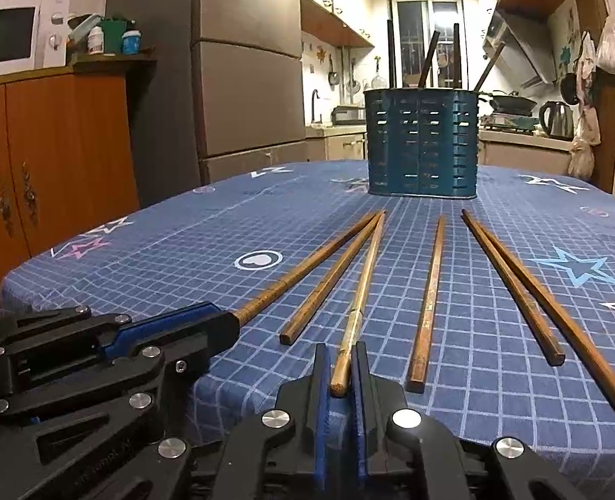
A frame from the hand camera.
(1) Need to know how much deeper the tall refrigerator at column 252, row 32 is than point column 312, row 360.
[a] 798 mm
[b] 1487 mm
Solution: a
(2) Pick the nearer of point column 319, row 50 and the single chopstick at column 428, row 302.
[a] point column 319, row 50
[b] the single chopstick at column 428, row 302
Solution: b
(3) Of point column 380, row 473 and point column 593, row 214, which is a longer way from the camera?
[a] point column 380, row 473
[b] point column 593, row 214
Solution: b
